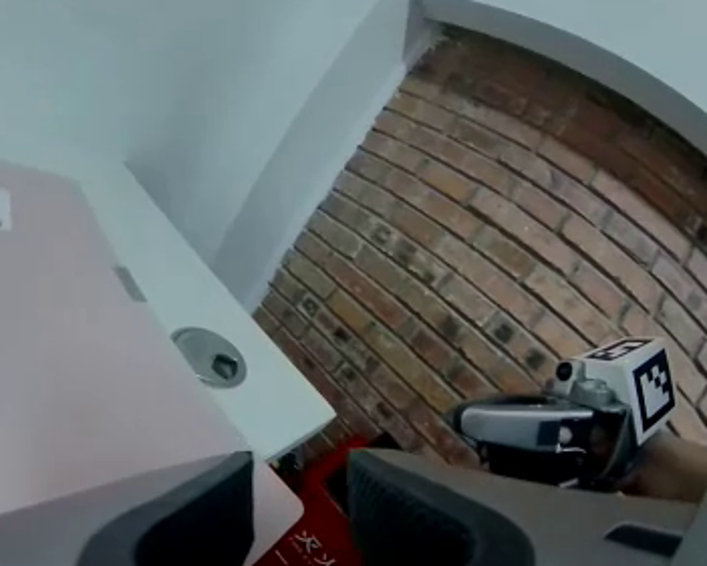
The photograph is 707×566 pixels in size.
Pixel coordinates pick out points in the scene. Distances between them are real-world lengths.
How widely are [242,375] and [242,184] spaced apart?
0.47 meters

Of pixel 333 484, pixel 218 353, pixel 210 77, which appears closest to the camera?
pixel 218 353

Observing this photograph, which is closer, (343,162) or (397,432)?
(397,432)

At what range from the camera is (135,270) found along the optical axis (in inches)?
9.21

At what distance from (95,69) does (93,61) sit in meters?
0.01

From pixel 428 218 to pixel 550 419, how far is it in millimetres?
484

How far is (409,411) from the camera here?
599 mm

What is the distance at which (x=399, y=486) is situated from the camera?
0.07 metres

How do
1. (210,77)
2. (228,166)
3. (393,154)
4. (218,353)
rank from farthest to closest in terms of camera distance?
(393,154)
(228,166)
(210,77)
(218,353)

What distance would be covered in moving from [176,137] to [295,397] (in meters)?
0.57

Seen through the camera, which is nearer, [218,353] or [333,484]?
[218,353]

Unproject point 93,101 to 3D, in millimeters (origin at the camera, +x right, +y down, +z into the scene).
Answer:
(-414, -318, 357)

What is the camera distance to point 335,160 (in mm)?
693

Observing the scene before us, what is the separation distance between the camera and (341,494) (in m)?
0.43

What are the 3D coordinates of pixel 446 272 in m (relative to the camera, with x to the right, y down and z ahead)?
(0.183, -0.021, 0.604)

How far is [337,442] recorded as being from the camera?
0.65 meters

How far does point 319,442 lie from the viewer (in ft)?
2.20

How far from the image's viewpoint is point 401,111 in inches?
26.41

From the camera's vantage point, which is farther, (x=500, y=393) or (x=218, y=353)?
(x=500, y=393)

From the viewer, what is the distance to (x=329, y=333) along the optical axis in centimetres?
68.5

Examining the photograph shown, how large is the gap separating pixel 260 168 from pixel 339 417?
22.27 inches

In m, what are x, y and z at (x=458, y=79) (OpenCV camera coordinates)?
(0.248, -0.456, 0.625)

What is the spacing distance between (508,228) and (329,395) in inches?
20.27
